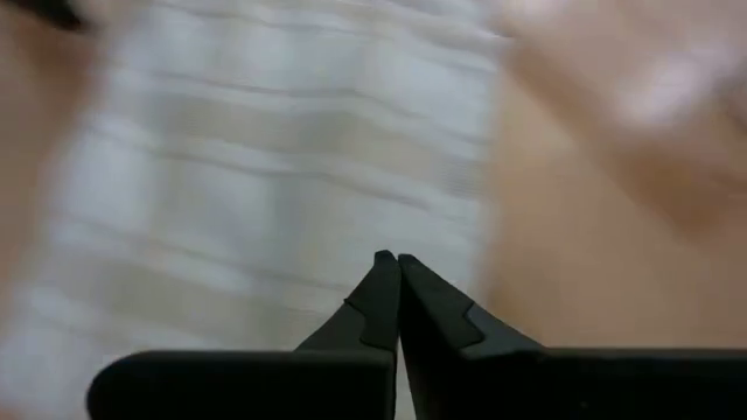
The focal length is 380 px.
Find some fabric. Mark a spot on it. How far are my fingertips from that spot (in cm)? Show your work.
Where the fingertips would meet: at (408, 276), depth: about 10.9 cm
Fabric: at (273, 152), depth: about 20.8 cm
Ahead = object depth - fingertip depth = 20.8 - 10.9 = 9.9 cm
Right of the fingertips: about -6.4 cm
Down from the fingertips: about -5.1 cm
Straight-line distance = sqrt(ahead^2 + right^2 + down^2) = sqrt(9.9^2 + (-6.4)^2 + (-5.1)^2) = 12.8 cm
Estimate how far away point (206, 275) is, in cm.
18.7
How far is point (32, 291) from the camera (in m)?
0.190
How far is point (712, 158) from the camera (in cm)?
19.1
